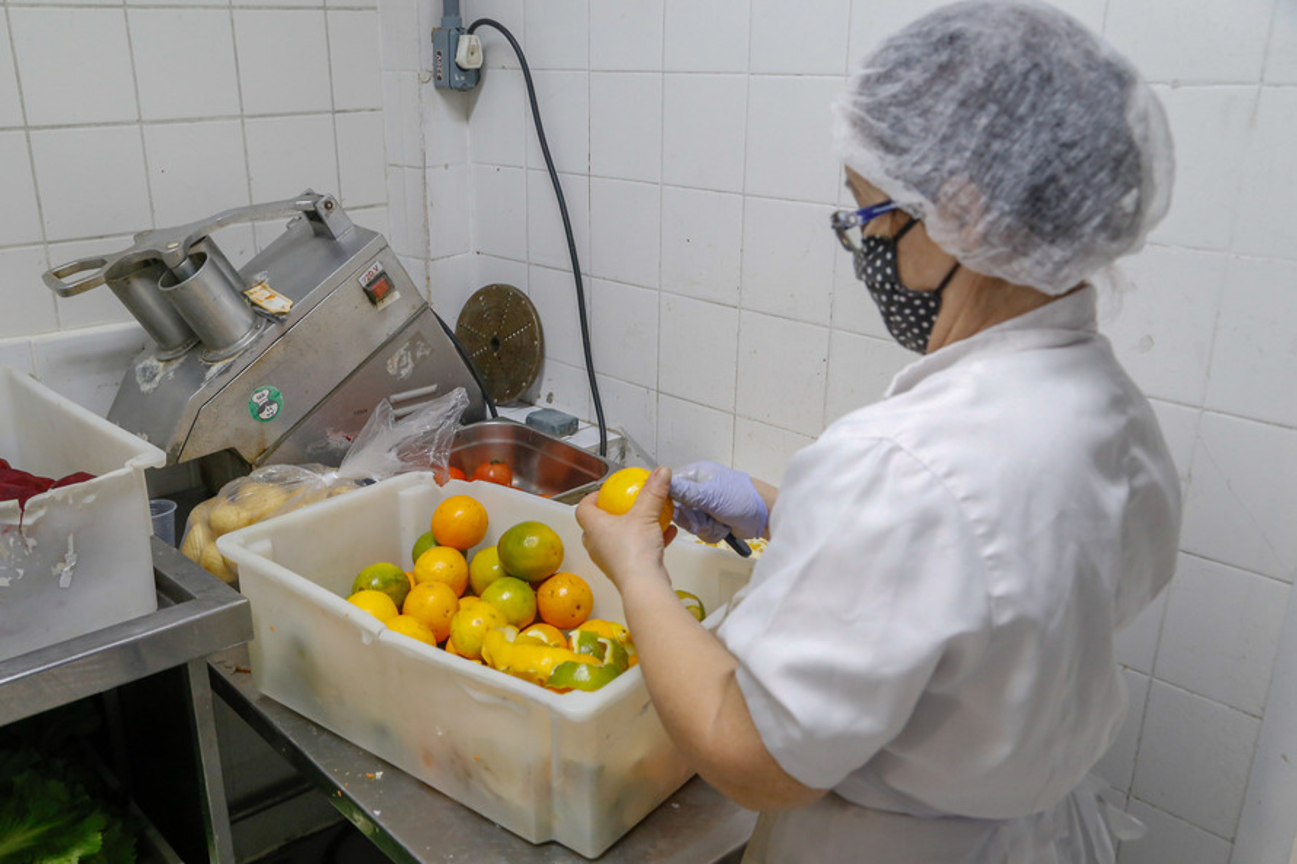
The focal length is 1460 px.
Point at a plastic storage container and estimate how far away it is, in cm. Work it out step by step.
Pixel: (445, 692)
Endpoints: (217, 544), (681, 784)
Span in pixels = sqrt((681 - 217)^2 + (784 - 544)^2) = 522 px
True span ≈ 51.2 cm
Depth = focal length * true span / span in pixels = 1460 * 51.2 / 522 = 143.2 cm
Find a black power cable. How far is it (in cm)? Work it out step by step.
Pixel: (567, 223)
Endpoints: (497, 22), (606, 455)
Span in pixels = sqrt((606 - 497)^2 + (455 - 22)^2) = 447 px
True span ≈ 64.9 cm
Depth = focal length * true span / span in pixels = 1460 * 64.9 / 447 = 212.0 cm
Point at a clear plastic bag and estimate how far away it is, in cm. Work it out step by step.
Pixel: (327, 481)
Endpoints: (181, 542), (467, 405)
Span in pixels = sqrt((467 - 181)^2 + (542 - 405)^2) = 317 px
True span ≈ 39.1 cm
Depth = focal length * true span / span in pixels = 1460 * 39.1 / 317 = 180.1 cm
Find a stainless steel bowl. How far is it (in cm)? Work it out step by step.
Pixel: (531, 459)
Endpoints: (455, 436), (602, 480)
Span in pixels = sqrt((602 - 455)^2 + (480 - 436)^2) = 153 px
True span ≈ 21.8 cm
Depth = focal length * true span / span in pixels = 1460 * 21.8 / 153 = 208.0 cm
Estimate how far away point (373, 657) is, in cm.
144.2
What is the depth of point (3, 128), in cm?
180.6
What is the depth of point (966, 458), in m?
1.113
